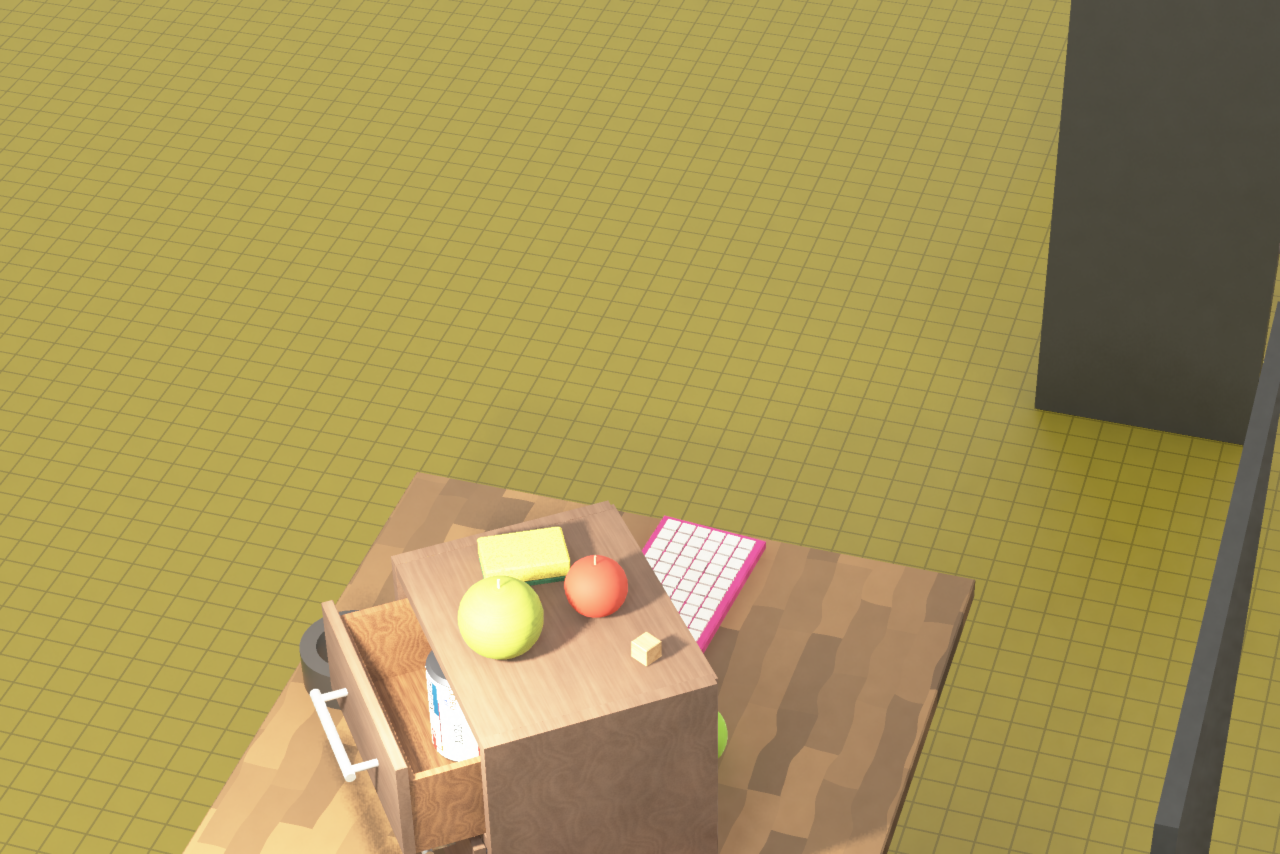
| viewer distance to the cube located at (x=646, y=649) | 260 cm |
| the spot at (x=688, y=575) distance from the spot at (x=496, y=794) | 62 cm |
| the spot at (x=1232, y=786) camera depth | 375 cm |
| distance camera to the sponge located at (x=526, y=556) | 271 cm |
